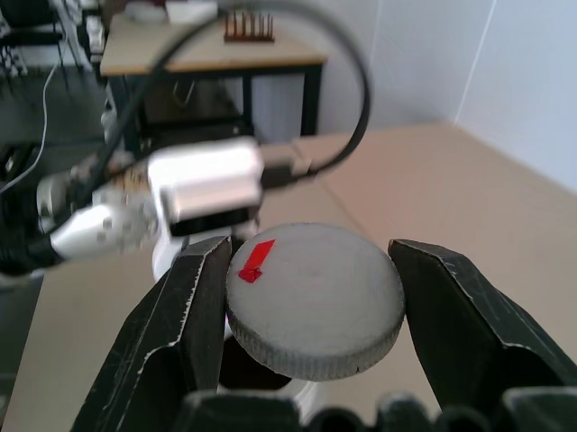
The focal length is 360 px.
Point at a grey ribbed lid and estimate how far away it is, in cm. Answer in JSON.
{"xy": [321, 314], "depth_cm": 8.6}
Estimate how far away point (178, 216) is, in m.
0.14
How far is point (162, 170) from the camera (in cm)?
13.8
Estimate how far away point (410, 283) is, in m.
0.09
